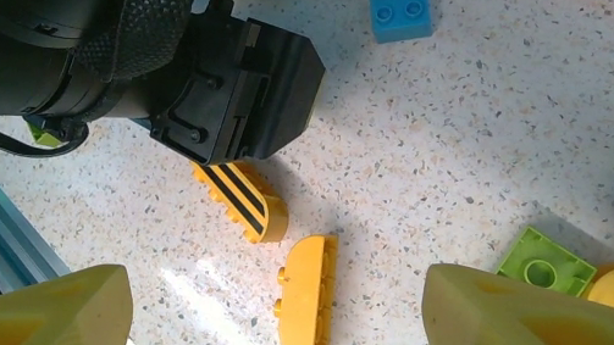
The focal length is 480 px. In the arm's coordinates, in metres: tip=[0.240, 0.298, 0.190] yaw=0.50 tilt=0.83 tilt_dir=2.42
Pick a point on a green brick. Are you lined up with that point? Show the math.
Green brick: pixel (537, 261)
Spot straight below the gripper: (393, 269)
Offset right in the image ≈ 0.066 m
Offset up in the image ≈ 0.005 m
Image right, in the arm's axes = (cos(yaw), sin(yaw)) = (cos(0.50), sin(0.50)) = (0.878, 0.479)
Image up, in the arm's axes = (-sin(yaw), cos(yaw)) = (-0.479, 0.878)
Move = offset right × image right + offset up × image up = 0.066 × (0.878, 0.479) + 0.005 × (-0.479, 0.878) = (0.056, 0.036) m
New position = tip + move = (0.240, 0.298) + (0.056, 0.036) = (0.296, 0.334) m
Distance to move = √(0.056² + 0.036²) = 0.067 m
Lined up (within 0.02 m)? 0.067 ≥ 0.02, so no
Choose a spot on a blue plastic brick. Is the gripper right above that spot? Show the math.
Blue plastic brick: pixel (402, 17)
Spot straight below the gripper: (393, 269)
Offset right in the image ≈ 0.018 m
Offset up in the image ≈ 0.134 m
Image right, in the arm's axes = (cos(yaw), sin(yaw)) = (cos(0.50), sin(0.50)) = (0.878, 0.479)
Image up, in the arm's axes = (-sin(yaw), cos(yaw)) = (-0.479, 0.878)
Move = offset right × image right + offset up × image up = 0.018 × (0.878, 0.479) + 0.134 × (-0.479, 0.878) = (-0.048, 0.126) m
New position = tip + move = (0.240, 0.298) + (-0.048, 0.126) = (0.192, 0.424) m
Distance to move = √((-0.048)² + 0.126²) = 0.135 m
Lined up (within 0.02 m)? 0.135 ≥ 0.02, so no
